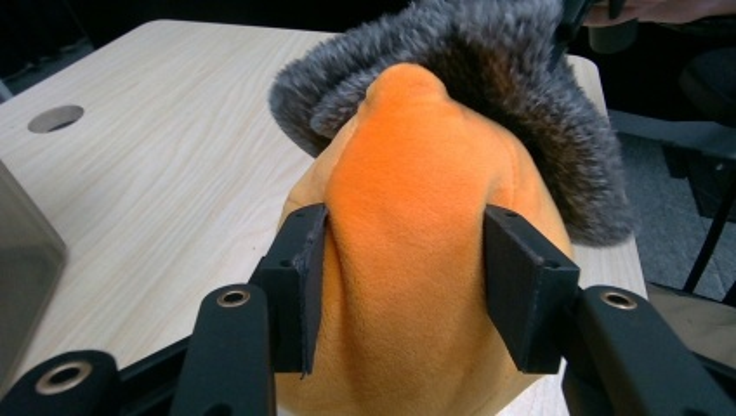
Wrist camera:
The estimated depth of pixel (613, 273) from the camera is 228 mm.
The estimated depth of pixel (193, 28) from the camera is 520 mm.
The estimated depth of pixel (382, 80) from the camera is 117 mm.
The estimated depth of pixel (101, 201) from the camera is 288 mm.
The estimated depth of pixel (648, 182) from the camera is 1204 mm.
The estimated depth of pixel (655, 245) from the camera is 1036 mm.
